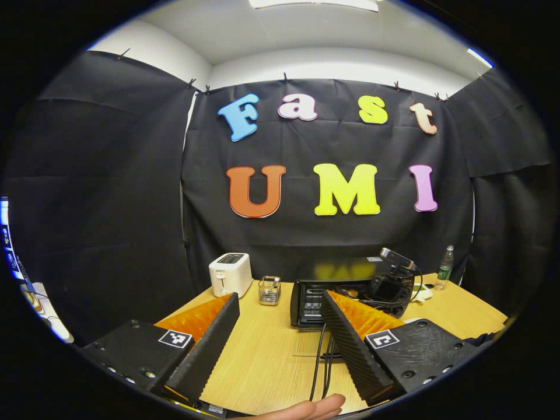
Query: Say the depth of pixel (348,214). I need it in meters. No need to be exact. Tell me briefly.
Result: From where the picture was taken, pixel (348,214) is about 0.83 meters away.
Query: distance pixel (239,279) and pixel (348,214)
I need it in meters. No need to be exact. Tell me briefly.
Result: The actual distance between pixel (239,279) and pixel (348,214) is close to 0.58 meters.
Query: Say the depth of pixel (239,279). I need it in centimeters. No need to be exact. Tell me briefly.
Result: The distance between the lens and pixel (239,279) is 59 centimeters.
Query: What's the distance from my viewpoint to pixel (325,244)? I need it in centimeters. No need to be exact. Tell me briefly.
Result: The estimated depth of pixel (325,244) from the camera is 83 centimeters.
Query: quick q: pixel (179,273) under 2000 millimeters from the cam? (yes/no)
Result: yes
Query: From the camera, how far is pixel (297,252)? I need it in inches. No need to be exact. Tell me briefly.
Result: From the lens, pixel (297,252) is about 34 inches away.
